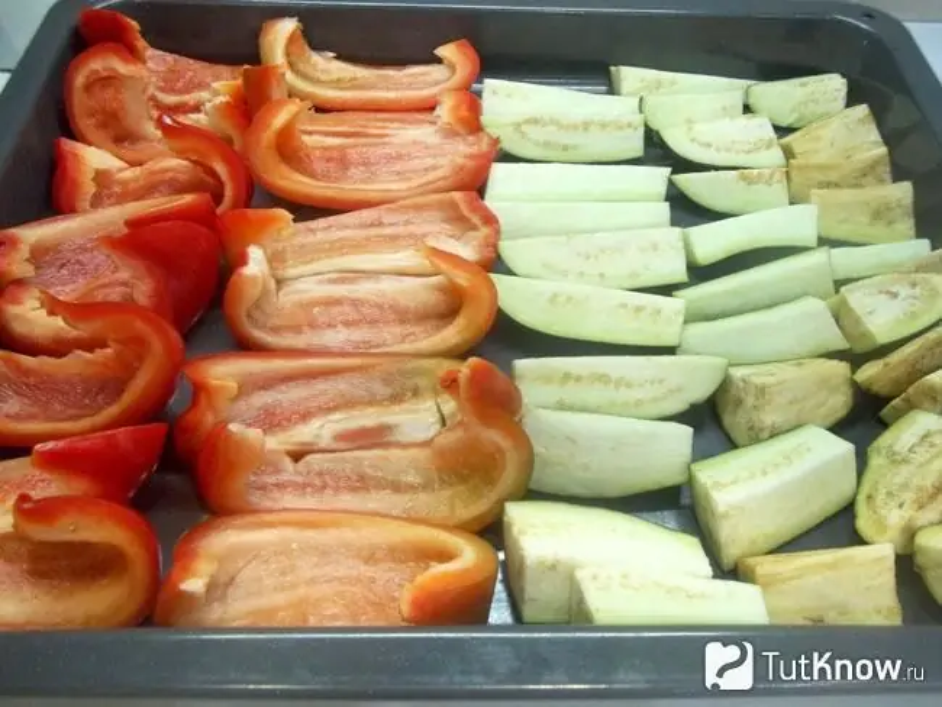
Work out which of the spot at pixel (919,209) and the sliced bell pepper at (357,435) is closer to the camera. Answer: The sliced bell pepper at (357,435).
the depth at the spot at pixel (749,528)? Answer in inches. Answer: 19.8 inches.
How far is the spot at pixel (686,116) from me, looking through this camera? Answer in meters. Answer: 0.658 meters.
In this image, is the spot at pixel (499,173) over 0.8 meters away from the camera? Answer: Nope.
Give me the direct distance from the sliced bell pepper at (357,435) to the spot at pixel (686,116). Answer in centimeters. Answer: 21.8 centimeters.
